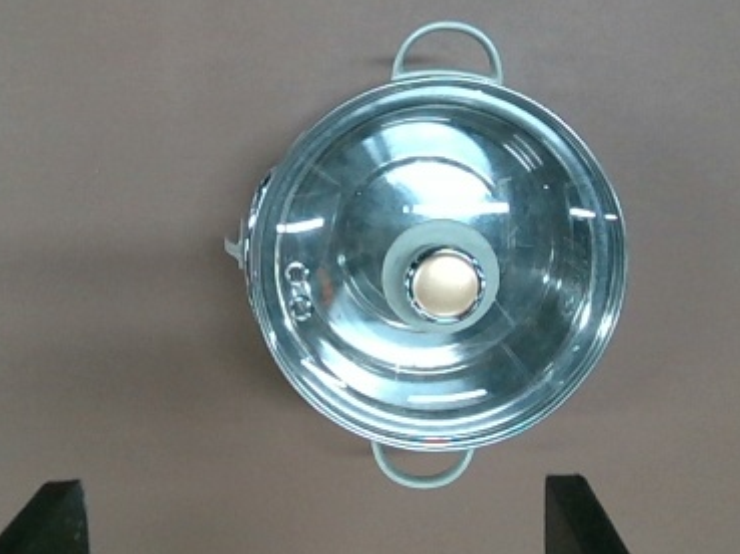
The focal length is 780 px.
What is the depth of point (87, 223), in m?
0.623
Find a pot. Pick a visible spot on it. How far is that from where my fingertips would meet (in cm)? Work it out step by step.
Where the fingertips would meet: at (316, 490), depth: about 16.4 cm
Pot: at (428, 249), depth: about 44.8 cm
Forward = object depth - fingertip depth = 44.8 - 16.4 = 28.4 cm
Right of the fingertips: about 4.5 cm
Down from the fingertips: about -3.6 cm
Straight-line distance = sqrt(forward^2 + right^2 + down^2) = sqrt(28.4^2 + 4.5^2 + (-3.6)^2) = 29.0 cm
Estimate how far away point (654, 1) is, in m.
0.607
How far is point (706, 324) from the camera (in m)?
0.632
